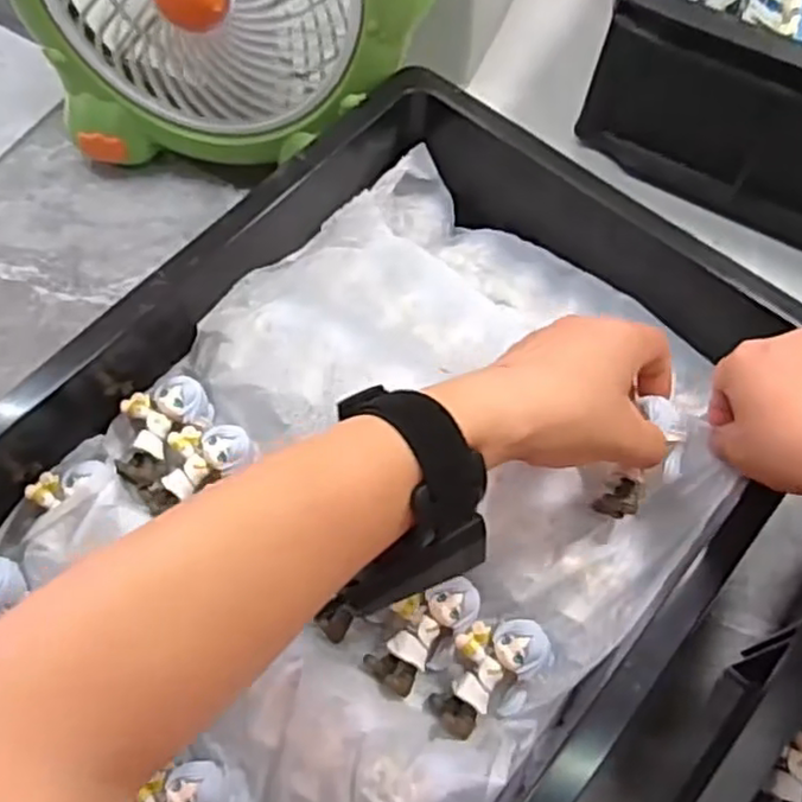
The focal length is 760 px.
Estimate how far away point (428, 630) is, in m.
0.35
